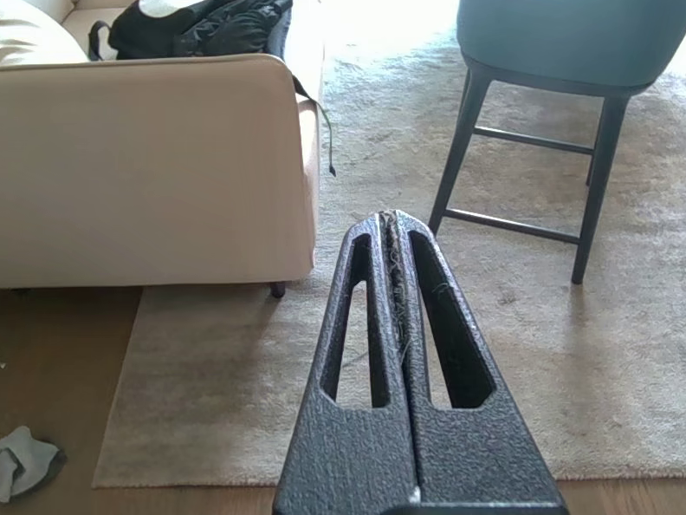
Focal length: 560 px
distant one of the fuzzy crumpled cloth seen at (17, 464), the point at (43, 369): the point at (43, 369)
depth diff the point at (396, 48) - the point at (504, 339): 2.5ft
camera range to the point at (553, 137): 5.5ft
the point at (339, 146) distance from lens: 5.5ft
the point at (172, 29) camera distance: 3.8ft
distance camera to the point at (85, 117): 2.8ft
